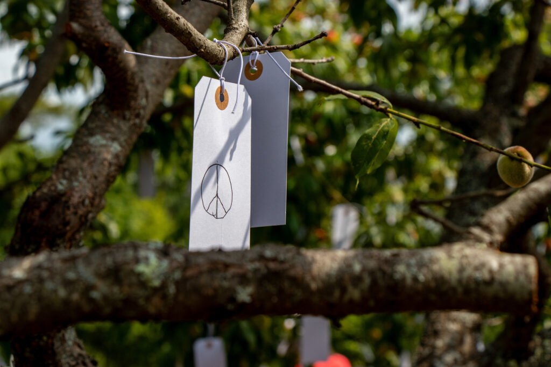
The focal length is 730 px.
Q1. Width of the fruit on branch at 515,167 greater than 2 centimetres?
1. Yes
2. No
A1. 1

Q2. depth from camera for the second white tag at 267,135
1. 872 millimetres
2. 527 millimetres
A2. 2

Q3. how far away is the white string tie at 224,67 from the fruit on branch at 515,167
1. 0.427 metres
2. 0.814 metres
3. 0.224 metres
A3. 3

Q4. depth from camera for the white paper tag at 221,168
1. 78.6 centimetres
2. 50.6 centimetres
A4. 2

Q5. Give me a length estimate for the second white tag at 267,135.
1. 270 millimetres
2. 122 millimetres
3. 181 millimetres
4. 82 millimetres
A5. 2

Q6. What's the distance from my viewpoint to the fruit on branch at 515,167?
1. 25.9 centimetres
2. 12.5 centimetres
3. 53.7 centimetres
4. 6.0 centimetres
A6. 3

